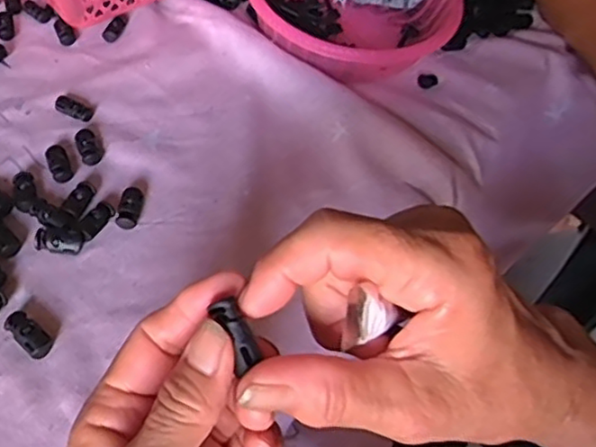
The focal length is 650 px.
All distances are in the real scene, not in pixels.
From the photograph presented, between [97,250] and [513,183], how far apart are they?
0.337m

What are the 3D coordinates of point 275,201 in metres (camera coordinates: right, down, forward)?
(-0.017, -0.015, 0.425)

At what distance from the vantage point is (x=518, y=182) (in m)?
0.555

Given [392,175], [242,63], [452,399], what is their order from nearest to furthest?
1. [452,399]
2. [392,175]
3. [242,63]

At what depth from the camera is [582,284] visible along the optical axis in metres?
0.757

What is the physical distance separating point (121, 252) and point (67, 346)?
6.7cm

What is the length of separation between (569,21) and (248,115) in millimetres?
304

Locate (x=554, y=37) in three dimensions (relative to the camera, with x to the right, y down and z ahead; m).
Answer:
(0.213, -0.162, 0.597)

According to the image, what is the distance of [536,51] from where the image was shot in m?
0.580

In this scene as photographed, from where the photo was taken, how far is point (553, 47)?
23.27 inches

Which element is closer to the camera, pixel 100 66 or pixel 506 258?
pixel 100 66

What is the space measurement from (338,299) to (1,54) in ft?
1.173

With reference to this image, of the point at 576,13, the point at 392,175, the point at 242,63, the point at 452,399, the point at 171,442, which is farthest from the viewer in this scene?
the point at 576,13

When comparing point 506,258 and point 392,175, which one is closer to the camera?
point 392,175

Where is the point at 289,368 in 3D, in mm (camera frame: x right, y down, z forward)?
(-5, 47, 223)

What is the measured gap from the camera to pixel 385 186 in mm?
449

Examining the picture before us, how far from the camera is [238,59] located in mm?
503

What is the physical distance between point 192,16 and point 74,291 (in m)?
0.279

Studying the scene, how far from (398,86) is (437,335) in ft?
1.070

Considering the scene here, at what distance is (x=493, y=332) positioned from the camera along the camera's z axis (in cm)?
23.8

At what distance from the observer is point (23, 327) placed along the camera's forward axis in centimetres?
32.3

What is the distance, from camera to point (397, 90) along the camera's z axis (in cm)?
52.1

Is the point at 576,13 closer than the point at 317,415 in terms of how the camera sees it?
No
